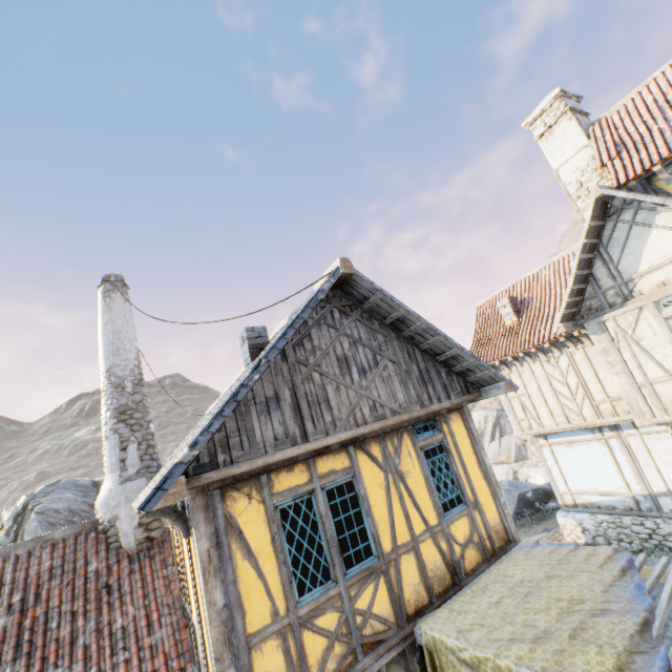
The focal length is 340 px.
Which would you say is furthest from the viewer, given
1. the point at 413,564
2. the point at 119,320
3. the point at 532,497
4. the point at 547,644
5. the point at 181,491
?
the point at 532,497

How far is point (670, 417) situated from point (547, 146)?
31.2 ft

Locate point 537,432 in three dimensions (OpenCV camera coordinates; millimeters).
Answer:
(7513, 3590, 12555)

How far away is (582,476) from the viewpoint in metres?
12.0

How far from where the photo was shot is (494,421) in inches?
1834

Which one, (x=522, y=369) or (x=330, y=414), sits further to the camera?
(x=522, y=369)

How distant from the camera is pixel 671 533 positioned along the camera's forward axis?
9.84 metres

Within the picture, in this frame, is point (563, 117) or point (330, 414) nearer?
point (330, 414)

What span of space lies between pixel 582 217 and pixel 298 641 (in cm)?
1366

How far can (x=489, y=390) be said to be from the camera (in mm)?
7379

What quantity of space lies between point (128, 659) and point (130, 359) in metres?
6.25

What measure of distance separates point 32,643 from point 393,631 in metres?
6.24

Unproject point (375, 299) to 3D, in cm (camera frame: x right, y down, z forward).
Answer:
(76, -70, 645)

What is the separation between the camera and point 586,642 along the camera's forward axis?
377cm

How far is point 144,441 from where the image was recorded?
843 centimetres

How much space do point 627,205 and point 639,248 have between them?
3.86ft

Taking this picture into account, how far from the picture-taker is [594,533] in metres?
11.6

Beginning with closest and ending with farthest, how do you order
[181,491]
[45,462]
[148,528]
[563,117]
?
[181,491] < [148,528] < [563,117] < [45,462]

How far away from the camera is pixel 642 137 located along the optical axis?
8.92 metres

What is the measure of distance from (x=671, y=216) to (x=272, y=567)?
37.1 feet

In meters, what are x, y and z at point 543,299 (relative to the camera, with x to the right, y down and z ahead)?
(7.86, -1.37, 12.74)

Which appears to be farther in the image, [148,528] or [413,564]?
[148,528]

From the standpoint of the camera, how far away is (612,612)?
4.05 meters
